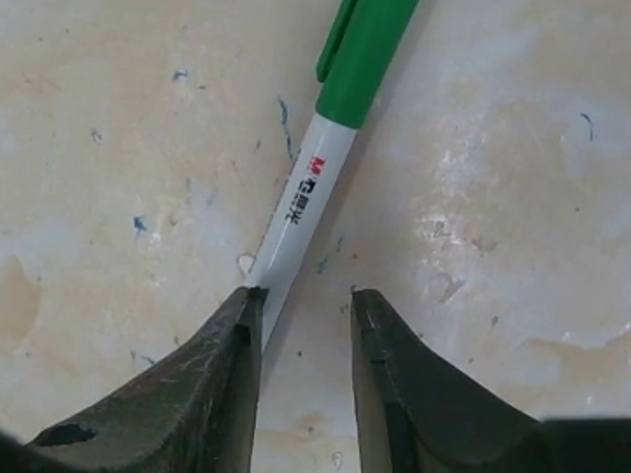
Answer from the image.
**How far away from the viewer does the surface at (x=191, y=109) sit? [m] Just the number.**
0.151

**depth of the surface at (x=389, y=137)
[m] Just the number.**
0.152

**So how far is the surface at (x=204, y=137) from the surface at (x=533, y=396)? [m] Just the number.**
0.101

**The surface at (x=533, y=396) and the surface at (x=13, y=2): which one is nearer to the camera?**
surface at (x=13, y=2)

**Based on this photo, what's the distance between the surface at (x=389, y=137) and the surface at (x=286, y=0)? [m] Just the number.**
0.037

**How far off is the surface at (x=191, y=109) from the surface at (x=13, y=2)? [m] Just the number.**
0.044

